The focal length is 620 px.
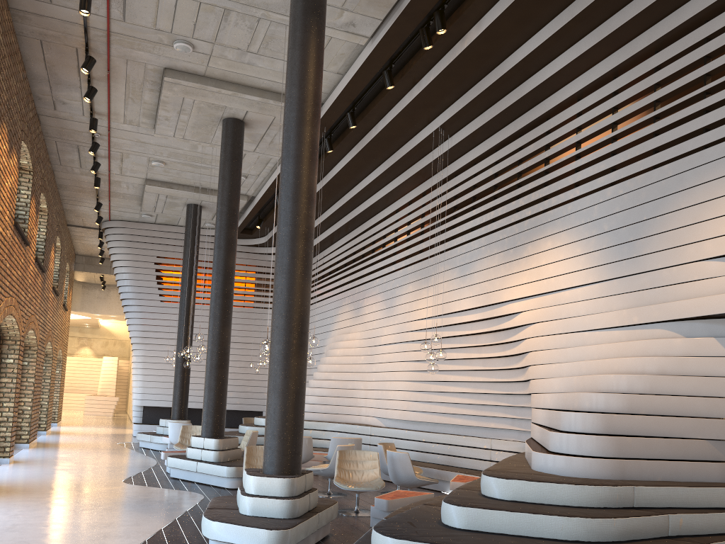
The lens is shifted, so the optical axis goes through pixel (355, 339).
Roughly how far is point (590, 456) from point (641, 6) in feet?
14.6

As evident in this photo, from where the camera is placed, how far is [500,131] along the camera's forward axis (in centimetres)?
899

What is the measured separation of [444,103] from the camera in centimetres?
908

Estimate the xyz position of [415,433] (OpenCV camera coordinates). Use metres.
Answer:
(1.08, 1.69, 11.20)

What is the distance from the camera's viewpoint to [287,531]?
524cm

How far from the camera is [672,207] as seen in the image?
6103 millimetres

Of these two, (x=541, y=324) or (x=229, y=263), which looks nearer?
(x=541, y=324)

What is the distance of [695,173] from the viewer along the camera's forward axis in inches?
232

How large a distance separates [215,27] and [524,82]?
4052 millimetres

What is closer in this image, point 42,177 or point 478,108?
point 478,108

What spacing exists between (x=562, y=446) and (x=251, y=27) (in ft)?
21.1

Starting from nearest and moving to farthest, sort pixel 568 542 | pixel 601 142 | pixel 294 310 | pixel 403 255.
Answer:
pixel 568 542 < pixel 294 310 < pixel 601 142 < pixel 403 255

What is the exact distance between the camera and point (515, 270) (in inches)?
332

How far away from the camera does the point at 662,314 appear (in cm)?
603

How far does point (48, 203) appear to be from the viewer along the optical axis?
13.6m

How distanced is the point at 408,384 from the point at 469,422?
1.55m

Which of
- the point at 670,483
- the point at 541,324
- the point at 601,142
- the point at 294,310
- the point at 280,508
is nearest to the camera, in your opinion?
the point at 670,483

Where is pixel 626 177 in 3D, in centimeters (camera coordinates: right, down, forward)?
(293, -175, 674)

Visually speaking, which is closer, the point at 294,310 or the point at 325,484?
the point at 294,310

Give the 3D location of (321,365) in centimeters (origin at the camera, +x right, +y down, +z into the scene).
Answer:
(-78, 58, 1425)

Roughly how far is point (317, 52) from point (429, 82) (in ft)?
8.77

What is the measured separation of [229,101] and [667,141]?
650 cm

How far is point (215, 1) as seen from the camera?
24.0 feet
